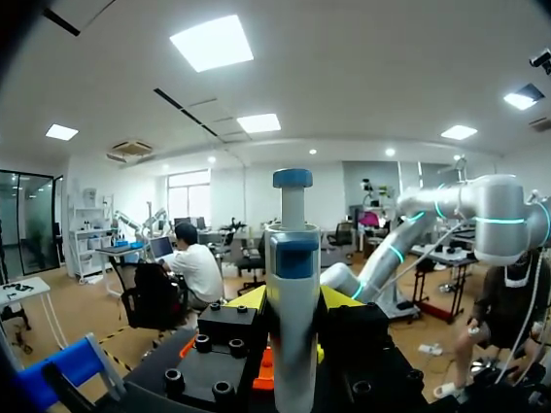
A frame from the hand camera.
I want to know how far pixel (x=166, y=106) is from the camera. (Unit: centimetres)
The camera is 218.5cm from pixel (x=166, y=106).
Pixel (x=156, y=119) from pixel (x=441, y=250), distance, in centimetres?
My estimate is 411.8cm.
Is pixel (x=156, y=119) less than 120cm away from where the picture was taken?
no
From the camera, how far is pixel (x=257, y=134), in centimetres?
Close to 365.1cm.
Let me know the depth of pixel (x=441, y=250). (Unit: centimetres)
It's roughly 176.6cm from the lens.
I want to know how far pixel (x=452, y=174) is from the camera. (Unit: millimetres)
Pixel (x=452, y=174) sits about 4711mm away.
